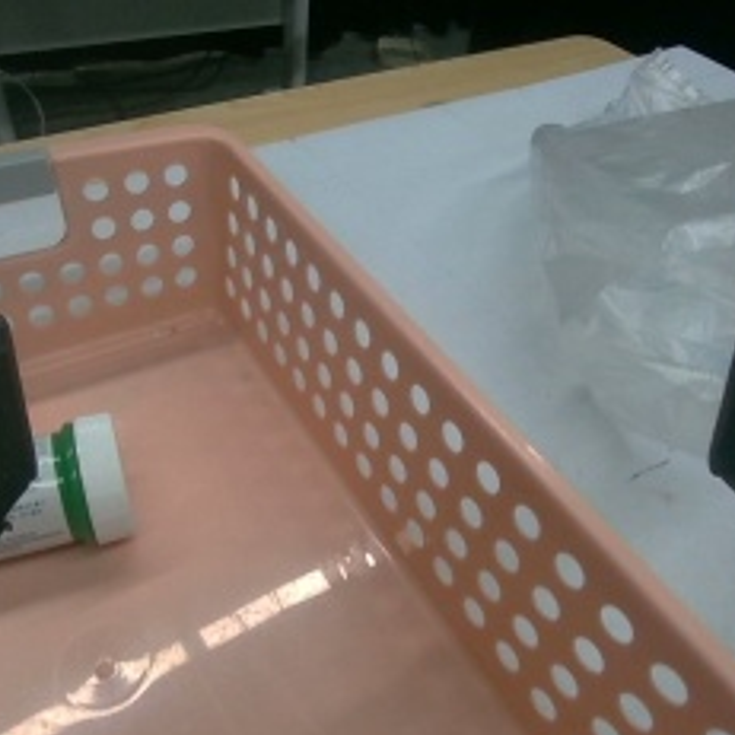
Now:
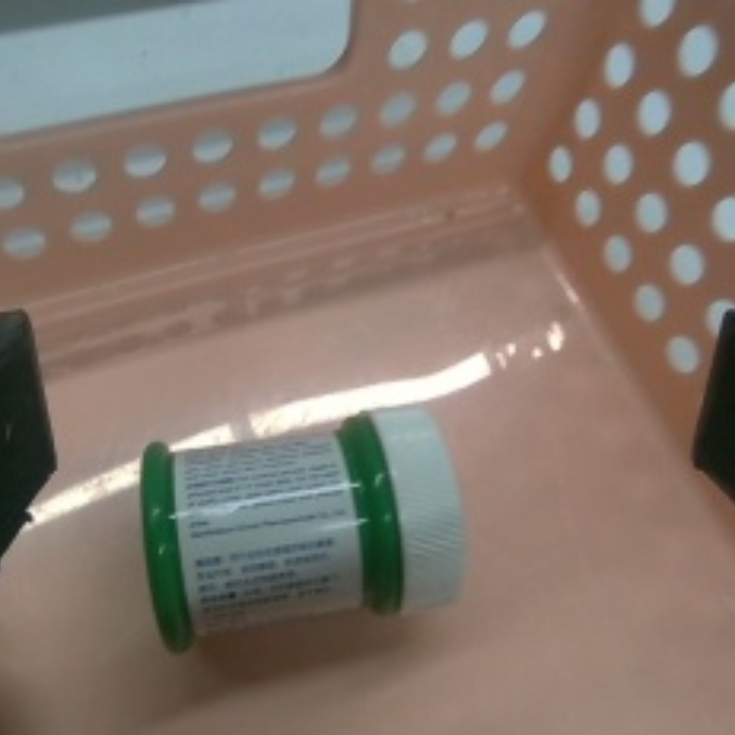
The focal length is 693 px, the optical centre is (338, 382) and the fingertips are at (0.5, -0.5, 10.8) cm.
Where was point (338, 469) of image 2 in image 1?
[47, 451]
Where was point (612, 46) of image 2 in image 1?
[229, 213]
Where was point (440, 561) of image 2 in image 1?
[111, 503]
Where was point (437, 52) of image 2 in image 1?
[124, 228]
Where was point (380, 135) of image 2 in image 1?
[105, 280]
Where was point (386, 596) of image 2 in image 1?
[85, 532]
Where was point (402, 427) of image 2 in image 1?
[90, 423]
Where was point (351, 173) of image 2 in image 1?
[93, 306]
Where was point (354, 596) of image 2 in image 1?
[66, 535]
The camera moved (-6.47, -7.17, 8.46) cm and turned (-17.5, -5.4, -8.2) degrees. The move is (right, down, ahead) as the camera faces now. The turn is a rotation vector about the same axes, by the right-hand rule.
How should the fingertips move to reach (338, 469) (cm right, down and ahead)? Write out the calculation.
In image 1: (47, 451)
Lens distortion: small
With the camera's turn undone = (47, 451) rotated by (17.5, 5.4, 8.2) degrees = (124, 201)
Disparity in y = 201 - 469 = -268 px
Pixels from centre = 201 - 382 = -181 px
Depth = (focal length · move down - pixels from centre · move ahead) / disparity = (693 · (-7.17) - (-181) · 8.46) / (-268) = (-4968.81 - (-1531.26)) / (-268) = -3437.55 / (-268) = 12.8 cm
Right of the camera = (x - centre x) · depth / focal length = (338 - 338) · 12.8 / 693 = 0.0 cm
Down from the camera = (y - centre y) · depth / focal length = (469 - 382) · 12.8 / 693 = 1.6 cm
From the fingertips = (right, down, depth) - fingertips = (0.0, 1.6, 12.8) - (0.5, -0.5, 10.8) = (-0.5, 2.1, 2.0) cm
Between the fingers? no
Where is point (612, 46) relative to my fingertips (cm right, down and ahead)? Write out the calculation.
In image 1: (229, 213)
Lens distortion: small
With the camera's turn undone = (229, 213) rotated by (17.5, 5.4, 8.2) degrees = (330, -46)
Disparity in x = 330 - 612 = -282 px
Pixels from centre = 330 - 338 = -8 px
Depth = (focal length · move right - pixels from centre · move ahead) / disparity = (693 · (-6.47) - (-8) · 8.46) / (-282) = (-4483.71 - (-67.68)) / (-282) = -4416.03 / (-282) = 15.7 cm
Right of the camera = (x - centre x) · depth / focal length = (612 - 338) · 15.7 / 693 = 6.2 cm
Down from the camera = (y - centre y) · depth / focal length = (46 - 382) · 15.7 / 693 = -7.6 cm
From the fingertips = (right, down, depth) - fingertips = (6.2, -7.6, 15.7) - (0.5, -0.5, 10.8) = (5.7, -7.1, 4.9) cm
Between the fingers? no
